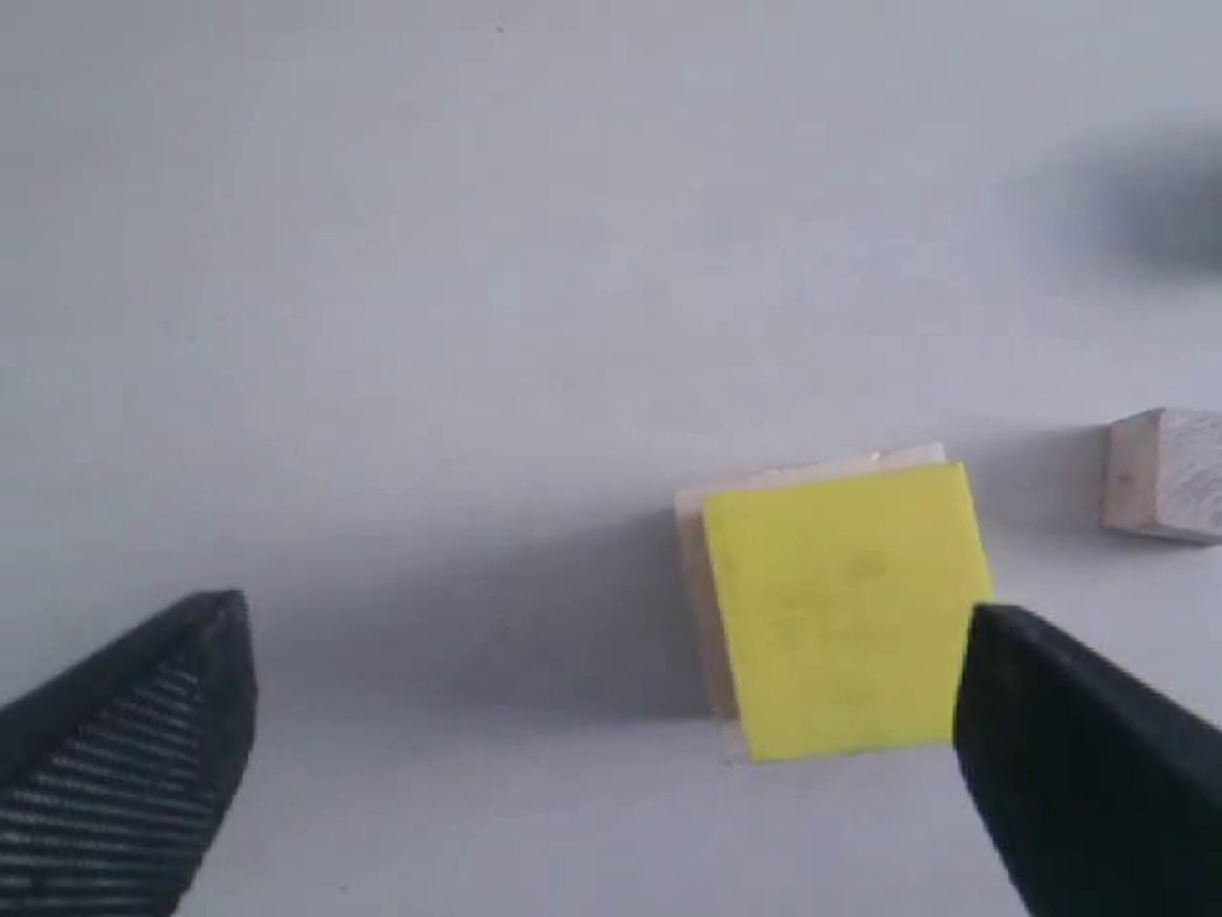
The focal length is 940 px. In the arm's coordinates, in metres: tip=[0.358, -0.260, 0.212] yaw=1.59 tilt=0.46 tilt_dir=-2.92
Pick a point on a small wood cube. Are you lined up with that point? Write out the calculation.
Small wood cube: pixel (1165, 453)
Spot straight below the gripper: (671, 558)
Offset right in the image ≈ 0.159 m
Offset up in the image ≈ 0.037 m
Image right, in the arm's axes = (cos(yaw), sin(yaw)) = (cos(1.59), sin(1.59)) = (-0.019, 1.000)
Image up, in the arm's axes = (-sin(yaw), cos(yaw)) = (-1.000, -0.019)
Move = offset right · image right + offset up · image up = 0.159 · (-0.019, 1.000) + 0.037 · (-1.000, -0.019) = (-0.040, 0.158) m
Goal = tip + move = (0.358, -0.260) + (-0.040, 0.158) = (0.318, -0.102) m
Length of the move = √((-0.040)² + 0.158²) = 0.163 m
Lined up (within 0.02 m)? 0.163 ≥ 0.02, so no
